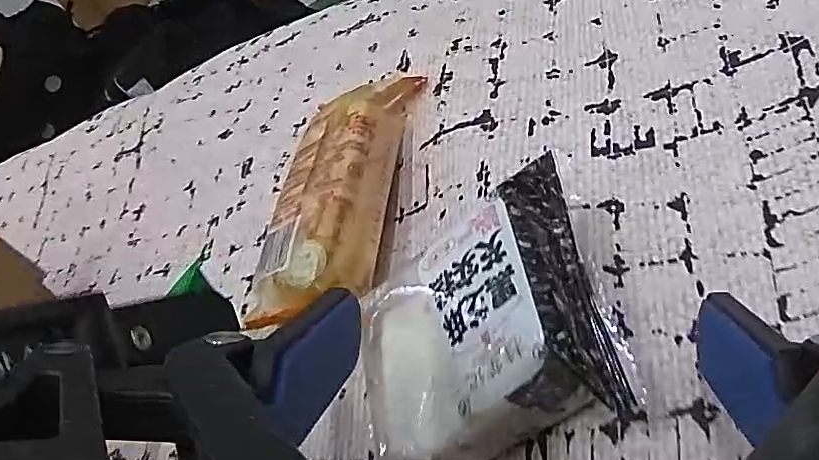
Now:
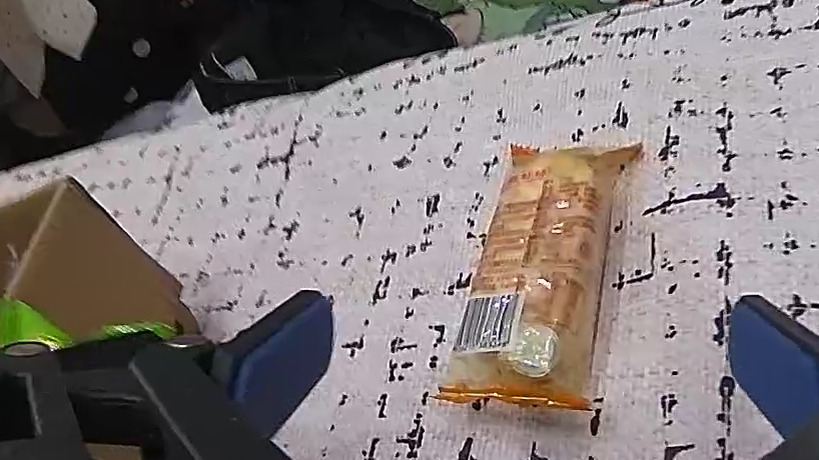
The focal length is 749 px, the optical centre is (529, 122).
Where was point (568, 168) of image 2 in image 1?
[347, 105]
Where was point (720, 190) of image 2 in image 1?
[485, 116]
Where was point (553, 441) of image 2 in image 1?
hidden
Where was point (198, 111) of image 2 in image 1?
hidden
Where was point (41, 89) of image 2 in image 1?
out of view
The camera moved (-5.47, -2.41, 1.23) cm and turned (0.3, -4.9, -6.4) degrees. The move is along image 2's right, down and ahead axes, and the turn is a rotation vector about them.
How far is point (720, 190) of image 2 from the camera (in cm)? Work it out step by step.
Same point in image 1: (485, 116)
Lens distortion: small
Corrected for the turn = (485, 116) rotated by (-0.3, 4.9, 6.4) degrees = (550, 119)
Shift in x = 550 - 720 = -170 px
Pixels from centre = 550 - 529 = 21 px
Depth = (focal length · move right - pixels from centre · move ahead) / shift = (749 · (-5.47) - 21 · 1.23) / (-170) = (-4097.03 - 25.83) / (-170) = -4122.86 / (-170) = 24.3 cm
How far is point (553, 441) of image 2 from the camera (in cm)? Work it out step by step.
Same point in image 1: hidden, so can't triangulate
Depth ≈ 20.5 cm
